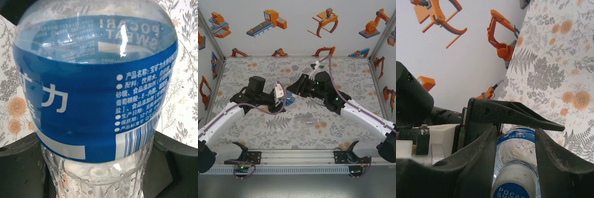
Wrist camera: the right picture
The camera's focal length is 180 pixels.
(1) Which direction and how far sideways to align the fingertips with the bottle cap at (510, 197), in centimeters? Count right as positive.
Solution: -0.3
